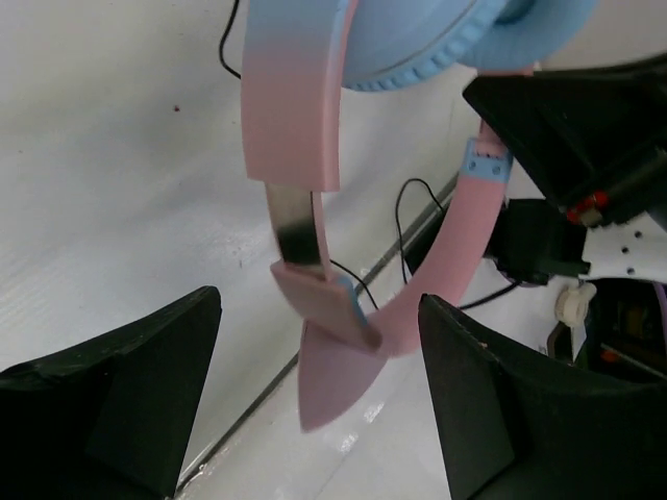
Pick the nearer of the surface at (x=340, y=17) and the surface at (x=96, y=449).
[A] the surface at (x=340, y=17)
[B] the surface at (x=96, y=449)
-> [B] the surface at (x=96, y=449)
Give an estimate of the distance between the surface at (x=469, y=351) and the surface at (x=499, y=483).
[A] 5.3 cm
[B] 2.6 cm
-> [B] 2.6 cm
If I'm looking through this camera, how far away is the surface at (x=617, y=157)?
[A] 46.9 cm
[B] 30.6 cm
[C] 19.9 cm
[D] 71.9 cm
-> [C] 19.9 cm
